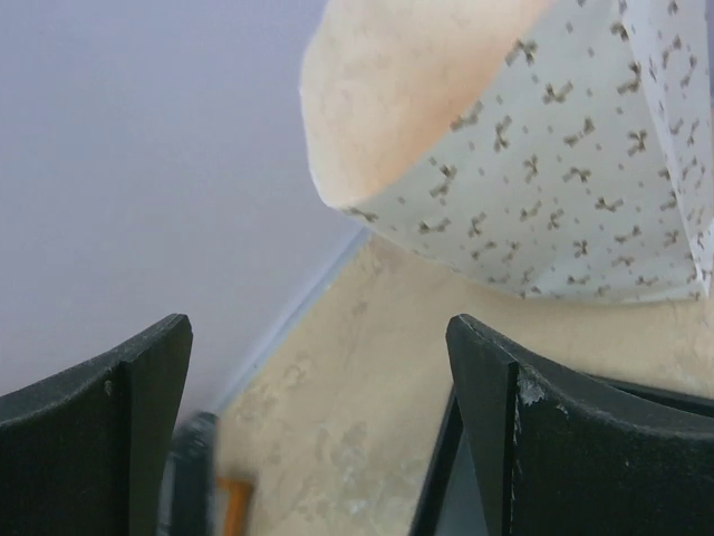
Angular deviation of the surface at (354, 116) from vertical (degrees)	9
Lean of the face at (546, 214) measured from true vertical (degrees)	9
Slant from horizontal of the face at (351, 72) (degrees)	89
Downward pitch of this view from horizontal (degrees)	48
